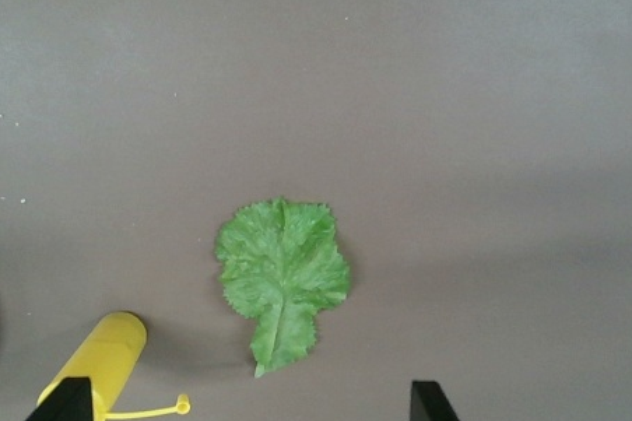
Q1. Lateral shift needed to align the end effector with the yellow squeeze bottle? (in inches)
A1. 5.2 left

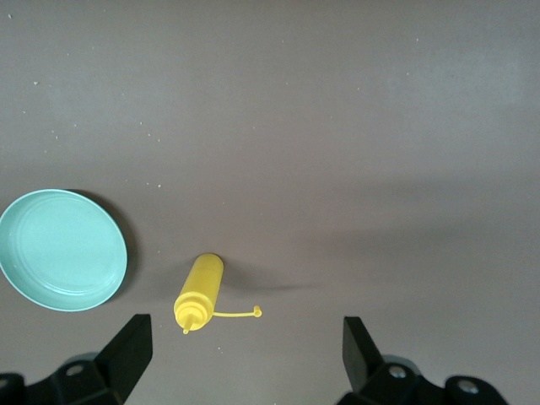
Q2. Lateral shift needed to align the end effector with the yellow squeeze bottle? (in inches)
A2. 3.1 left

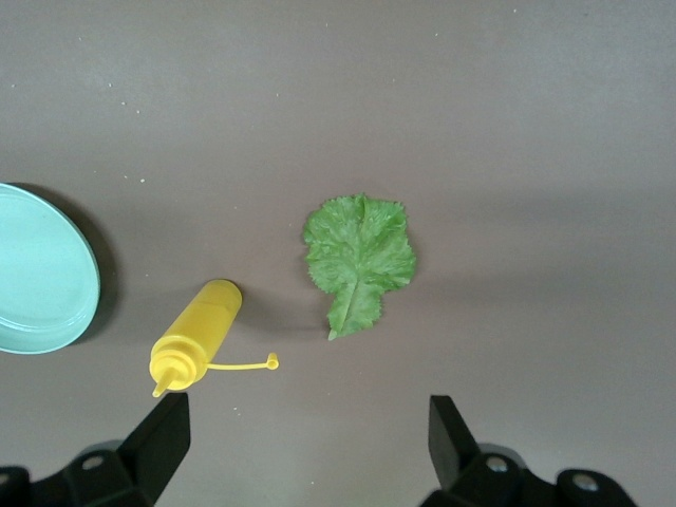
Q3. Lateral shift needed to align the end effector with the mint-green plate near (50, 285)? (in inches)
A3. 12.5 left

